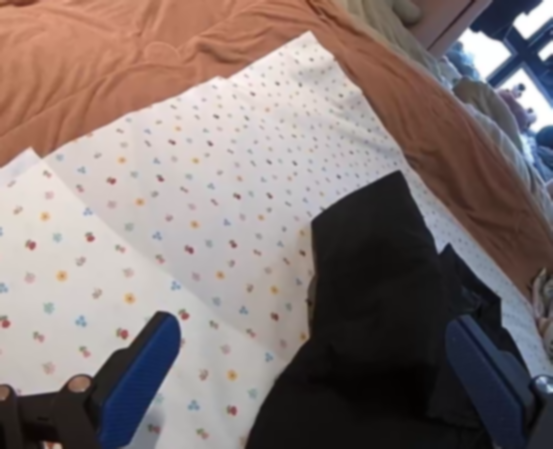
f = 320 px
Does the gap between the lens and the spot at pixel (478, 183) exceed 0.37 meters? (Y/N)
Y
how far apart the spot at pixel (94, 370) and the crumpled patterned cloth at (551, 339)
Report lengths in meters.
0.87 meters
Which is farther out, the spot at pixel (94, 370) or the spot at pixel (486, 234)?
I'd go with the spot at pixel (486, 234).
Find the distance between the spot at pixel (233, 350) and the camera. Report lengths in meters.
It's roughly 0.21 meters from the lens.
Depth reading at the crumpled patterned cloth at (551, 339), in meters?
Estimated at 0.53 meters.
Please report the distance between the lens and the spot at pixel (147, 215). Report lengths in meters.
0.23 meters from the camera.
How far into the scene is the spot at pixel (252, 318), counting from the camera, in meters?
Roughly 0.23 meters from the viewpoint.
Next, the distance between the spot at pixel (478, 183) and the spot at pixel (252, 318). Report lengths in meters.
Best guess: 0.62 meters.
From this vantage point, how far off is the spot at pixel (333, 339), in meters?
Roughly 0.22 meters from the viewpoint.
